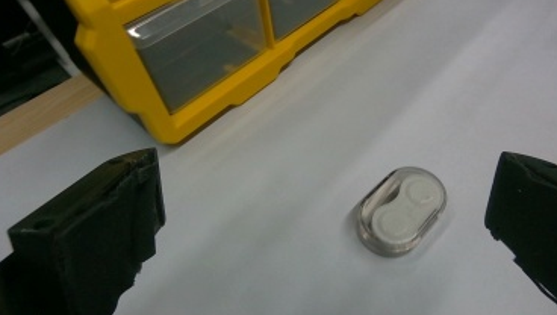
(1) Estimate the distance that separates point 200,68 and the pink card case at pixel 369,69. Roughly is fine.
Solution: I don't see the pink card case anywhere in the frame.
